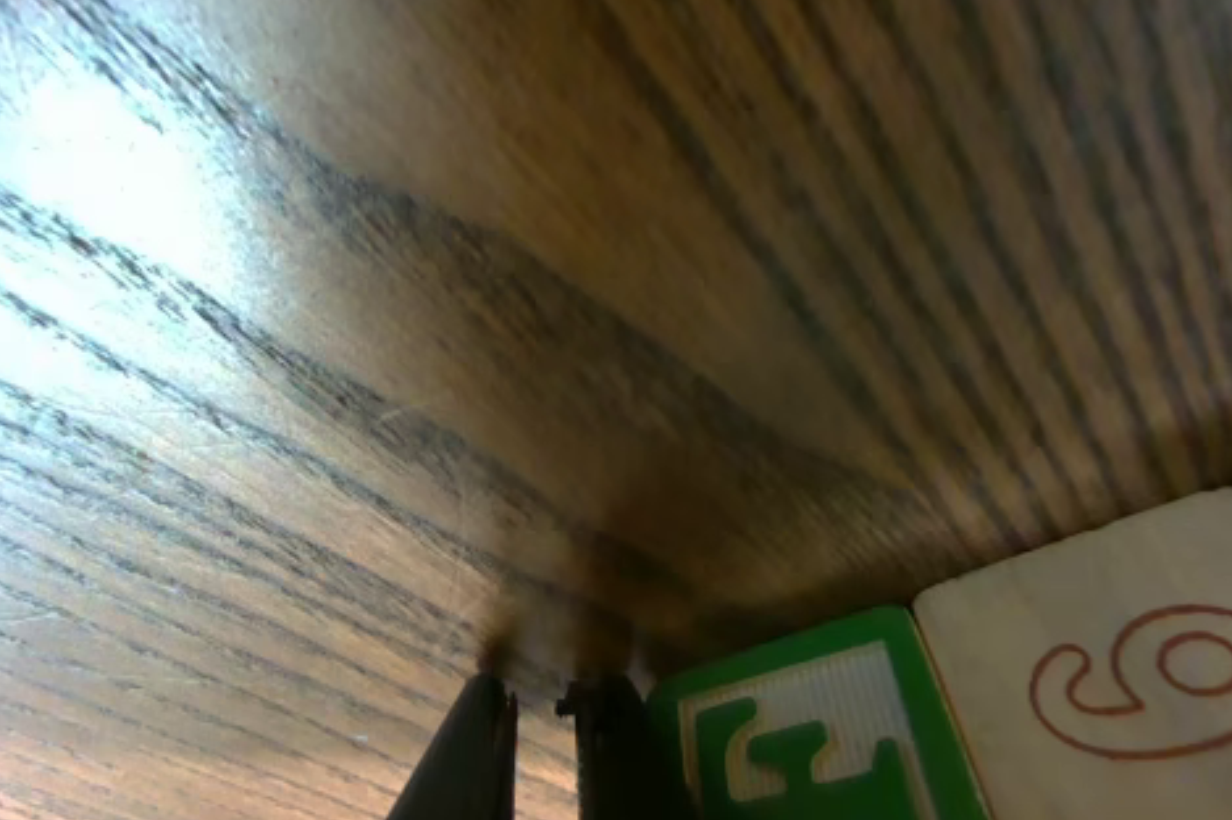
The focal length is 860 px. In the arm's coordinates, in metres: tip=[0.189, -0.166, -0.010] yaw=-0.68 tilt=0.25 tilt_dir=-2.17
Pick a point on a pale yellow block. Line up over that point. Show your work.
Pale yellow block: at (1204, 787)
Spot straight below the gripper: (530, 699)
Gap right in the image ≈ 0.051 m
Gap up in the image ≈ 0.024 m (measured in the arm's xy plane; from this camera angle, the point appears below the landing spot)
Image right, in the arm's axes = (cos(yaw), sin(yaw)) = (cos(-0.68), sin(-0.68)) = (0.778, -0.629)
Image up, in the arm's axes = (-sin(yaw), cos(yaw)) = (0.629, 0.778)
Move = gap right * image right + gap up * image up = 0.051 * (0.778, -0.629) + 0.024 * (0.629, 0.778) = (0.055, -0.013) m
Goal = tip + move = (0.189, -0.166) + (0.055, -0.013) = (0.244, -0.179) m
Distance to move = sqrt(0.055^2 + (-0.013)^2) = 0.057 m
Lined up before the move (within 0.02 m)? 0.057 >= 0.02, so no
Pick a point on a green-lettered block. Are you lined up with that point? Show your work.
Green-lettered block: at (807, 731)
Spot straight below the gripper: (530, 699)
Gap right in the image ≈ 0.026 m
Gap up in the image ≈ 0.012 m (measured in the arm's xy plane; from this camera angle, the point appears below the landing spot)
Image right, in the arm's axes = (cos(yaw), sin(yaw)) = (cos(-0.68), sin(-0.68)) = (0.778, -0.629)
Image up, in the arm's axes = (-sin(yaw), cos(yaw)) = (0.629, 0.778)
Move = gap right * image right + gap up * image up = 0.026 * (0.778, -0.629) + 0.012 * (0.629, 0.778) = (0.028, -0.007) m
Goal = tip + move = (0.189, -0.166) + (0.028, -0.007) = (0.217, -0.173) m
Distance to move = sqrt(0.028^2 + (-0.007)^2) = 0.029 m
Lined up (within 0.02 m)? 0.029 >= 0.02, so no
